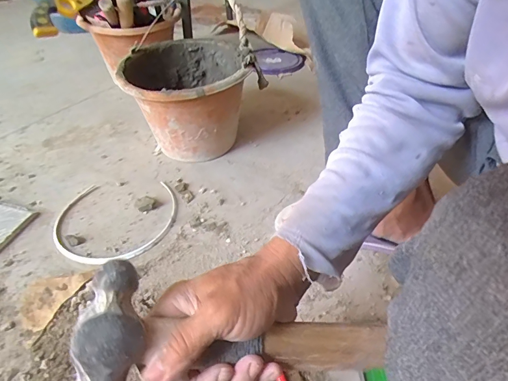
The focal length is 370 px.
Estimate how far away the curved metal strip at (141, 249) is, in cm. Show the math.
Endpoints: (53, 227), (175, 220)
Physical size ≈ 20.3 cm
Size in pixels = √((175 − 53)² + (227 − 220)²) = 122 px
Distance from the camera = focal length × physical size / size in pixels = 370 × 20.3 / 122 = 61.6 cm
